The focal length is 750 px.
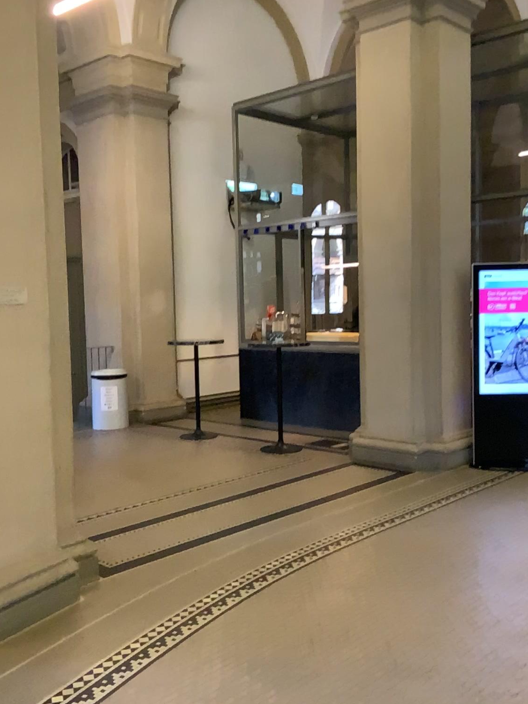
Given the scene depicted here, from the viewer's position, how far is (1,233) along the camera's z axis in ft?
11.7

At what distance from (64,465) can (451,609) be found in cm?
207

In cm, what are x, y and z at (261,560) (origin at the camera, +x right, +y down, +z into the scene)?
(-1, 122, 440)

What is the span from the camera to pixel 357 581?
403 centimetres

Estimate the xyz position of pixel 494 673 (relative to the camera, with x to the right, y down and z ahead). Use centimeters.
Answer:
(93, 129, 303)

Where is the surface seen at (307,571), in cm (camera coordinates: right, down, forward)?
(24, 123, 421)

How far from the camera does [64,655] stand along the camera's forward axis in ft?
10.7

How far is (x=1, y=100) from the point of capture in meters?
3.54

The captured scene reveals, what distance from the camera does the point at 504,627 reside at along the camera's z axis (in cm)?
344

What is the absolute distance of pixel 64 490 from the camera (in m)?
3.96

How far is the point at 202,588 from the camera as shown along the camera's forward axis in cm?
398

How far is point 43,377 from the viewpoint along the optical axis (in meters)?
3.73

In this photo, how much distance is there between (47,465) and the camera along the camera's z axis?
12.4 feet
